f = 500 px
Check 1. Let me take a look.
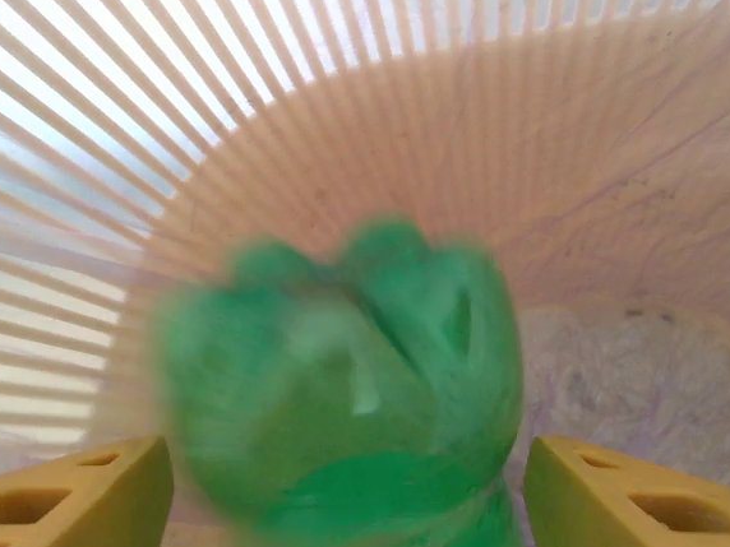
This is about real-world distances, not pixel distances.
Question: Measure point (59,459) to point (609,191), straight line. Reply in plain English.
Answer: Measured in 3D, the distance from point (59,459) to point (609,191) is 16.4cm.

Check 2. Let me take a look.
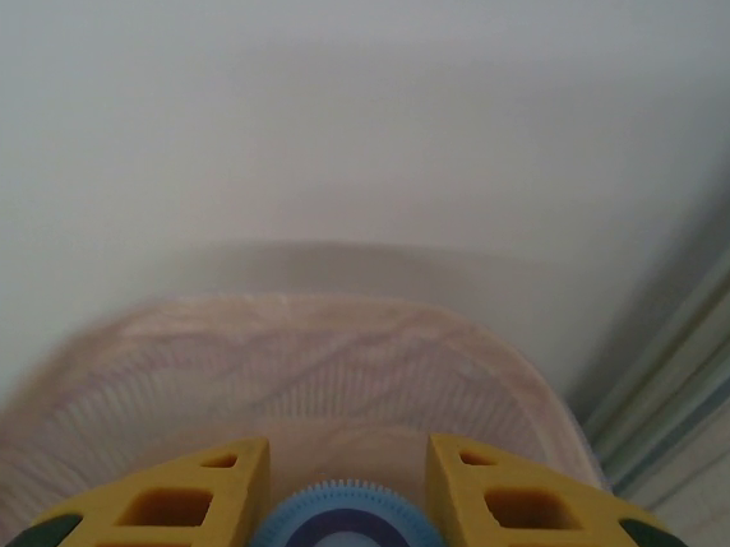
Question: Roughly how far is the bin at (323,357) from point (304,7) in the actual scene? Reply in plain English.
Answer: distance from the bin at (323,357) to point (304,7) is roughly 18.5cm

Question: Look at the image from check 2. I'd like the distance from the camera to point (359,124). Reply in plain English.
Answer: Seen from the camera, point (359,124) lies at a depth of 31.2cm.

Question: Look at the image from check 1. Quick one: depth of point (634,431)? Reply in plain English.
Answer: From the look of it, point (634,431) is 25.2cm from the camera.

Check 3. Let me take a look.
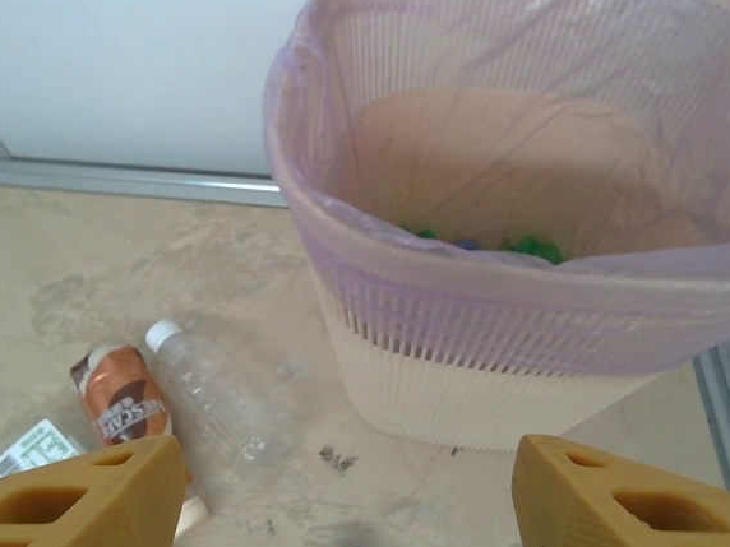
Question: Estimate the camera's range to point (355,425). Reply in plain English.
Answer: The depth of point (355,425) is 44.1cm.

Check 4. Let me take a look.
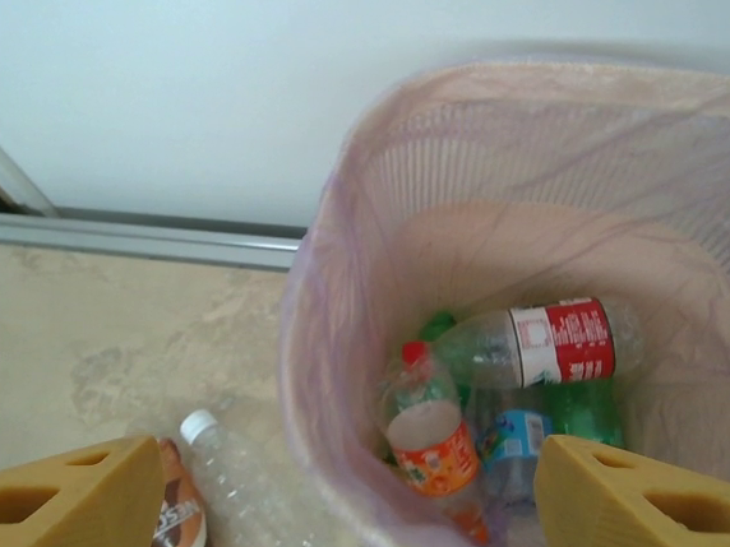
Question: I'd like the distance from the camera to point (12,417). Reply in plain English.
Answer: Point (12,417) sits 50.0cm from the camera.

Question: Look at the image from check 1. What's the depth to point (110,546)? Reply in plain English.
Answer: The depth at point (110,546) is 7.1cm.

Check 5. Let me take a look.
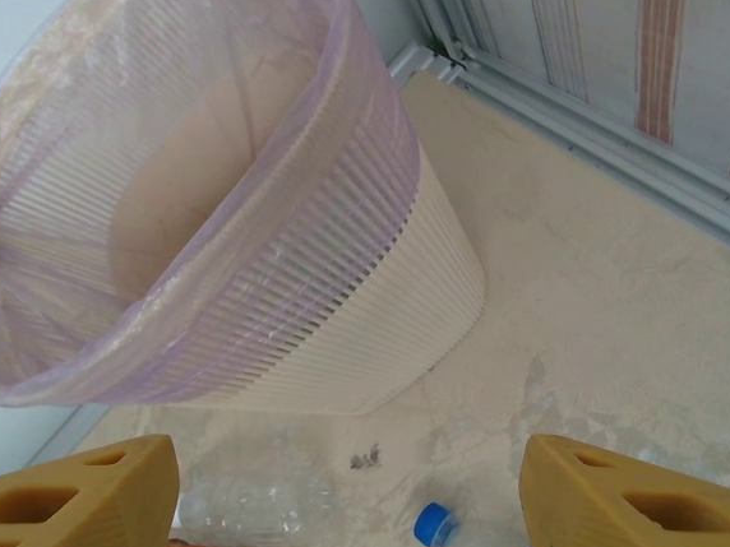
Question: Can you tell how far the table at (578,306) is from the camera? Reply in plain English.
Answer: The range from the camera to the table at (578,306) is 40.4cm.

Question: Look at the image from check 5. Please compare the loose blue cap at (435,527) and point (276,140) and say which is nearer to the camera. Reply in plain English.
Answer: Comparing how far the loose blue cap at (435,527) and point (276,140) are from the camera, the nearer is point (276,140).

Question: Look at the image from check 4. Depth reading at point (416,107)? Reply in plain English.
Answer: The distance between the lens and point (416,107) is 27.7cm.

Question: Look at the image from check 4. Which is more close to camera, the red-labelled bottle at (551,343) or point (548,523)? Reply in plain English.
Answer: Of the red-labelled bottle at (551,343) and point (548,523), nearest the camera position is point (548,523).

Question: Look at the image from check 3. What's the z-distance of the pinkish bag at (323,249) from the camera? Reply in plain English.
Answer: The camera is separated from the pinkish bag at (323,249) by 20.4cm.

